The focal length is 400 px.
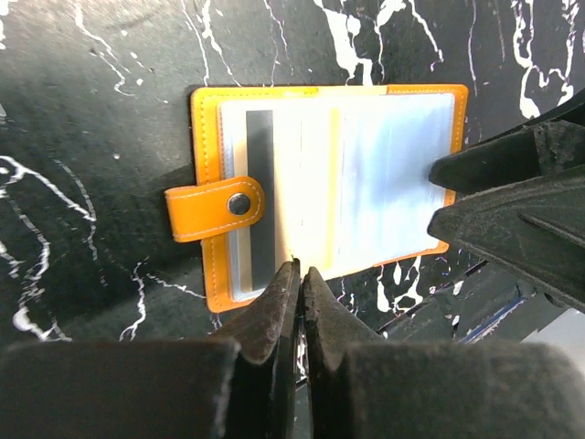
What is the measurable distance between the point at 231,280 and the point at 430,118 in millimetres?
138

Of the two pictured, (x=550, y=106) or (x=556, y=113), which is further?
(x=550, y=106)

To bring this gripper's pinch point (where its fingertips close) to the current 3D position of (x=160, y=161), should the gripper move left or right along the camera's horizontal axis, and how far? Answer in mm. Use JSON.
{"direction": "left", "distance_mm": 56}

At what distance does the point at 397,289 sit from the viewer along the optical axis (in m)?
0.26

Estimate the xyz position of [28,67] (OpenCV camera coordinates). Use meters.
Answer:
(-0.087, -0.050, 0.133)

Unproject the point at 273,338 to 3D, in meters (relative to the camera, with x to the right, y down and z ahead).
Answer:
(-0.004, 0.024, 0.078)

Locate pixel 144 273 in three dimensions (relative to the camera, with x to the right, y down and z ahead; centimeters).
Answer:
(-6.4, 2.3, 17.3)

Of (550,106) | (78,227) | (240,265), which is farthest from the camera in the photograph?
(550,106)

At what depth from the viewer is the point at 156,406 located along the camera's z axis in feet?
0.10

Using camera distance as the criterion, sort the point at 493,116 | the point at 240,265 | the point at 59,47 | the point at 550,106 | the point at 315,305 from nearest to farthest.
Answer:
the point at 315,305, the point at 59,47, the point at 240,265, the point at 493,116, the point at 550,106

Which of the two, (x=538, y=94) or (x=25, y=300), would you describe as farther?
(x=538, y=94)

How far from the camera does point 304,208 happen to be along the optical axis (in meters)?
0.19

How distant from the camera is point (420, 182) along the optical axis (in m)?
0.23

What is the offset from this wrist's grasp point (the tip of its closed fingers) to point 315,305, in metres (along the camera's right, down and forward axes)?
(0.003, 0.002, -0.050)

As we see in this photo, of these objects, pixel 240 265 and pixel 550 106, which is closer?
pixel 240 265

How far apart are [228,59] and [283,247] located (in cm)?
8.8

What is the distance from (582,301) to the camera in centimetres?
14.8

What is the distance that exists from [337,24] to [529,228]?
122 mm

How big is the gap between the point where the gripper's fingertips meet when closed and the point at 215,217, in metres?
0.04

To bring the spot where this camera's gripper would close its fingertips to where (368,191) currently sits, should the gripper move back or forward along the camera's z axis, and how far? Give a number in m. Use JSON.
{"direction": "forward", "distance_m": 0.063}

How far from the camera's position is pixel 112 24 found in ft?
0.46

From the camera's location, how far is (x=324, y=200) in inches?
7.85

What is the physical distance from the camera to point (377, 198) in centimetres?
21.7

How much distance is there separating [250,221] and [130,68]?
0.251ft

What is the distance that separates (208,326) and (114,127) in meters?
0.10

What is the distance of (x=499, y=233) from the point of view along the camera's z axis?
15.6 centimetres

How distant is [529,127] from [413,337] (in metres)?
0.17
